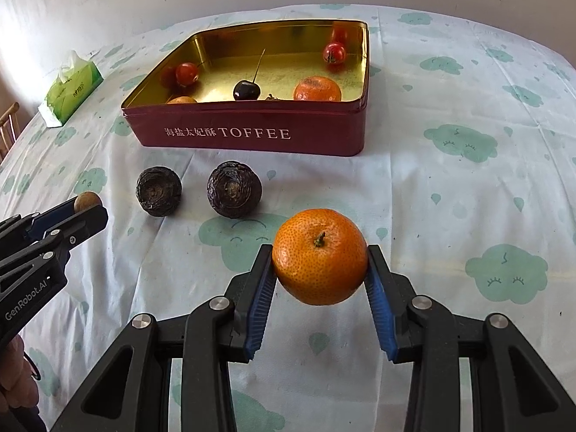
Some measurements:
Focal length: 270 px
In the comparison between the orange fruit located at <319, 249> and the dark cherry located at <246, 89>, the closer to the camera is the orange fruit.
The orange fruit located at <319, 249> has a width of 3.8 centimetres.
Taking depth into account, the dark cherry located at <246, 89> and the orange fruit located at <319, 249> are 20.0 centimetres apart.
